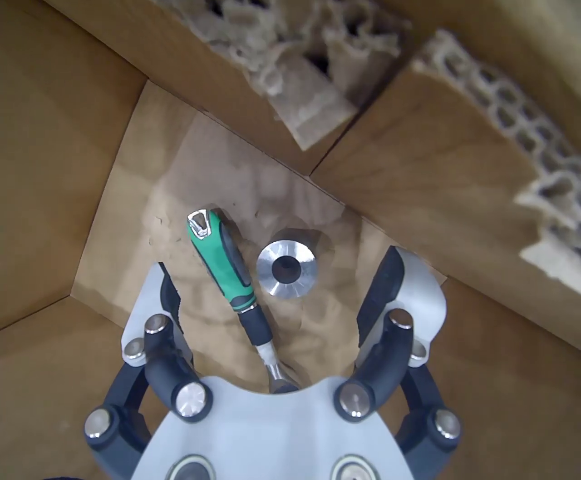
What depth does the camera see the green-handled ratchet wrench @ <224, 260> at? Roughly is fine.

17 cm

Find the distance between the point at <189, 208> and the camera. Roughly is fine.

18 cm

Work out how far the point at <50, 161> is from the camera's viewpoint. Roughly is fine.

13 cm

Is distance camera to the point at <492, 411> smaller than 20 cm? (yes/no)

yes

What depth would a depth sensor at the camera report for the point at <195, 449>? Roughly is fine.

5 cm

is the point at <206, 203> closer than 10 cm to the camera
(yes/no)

no

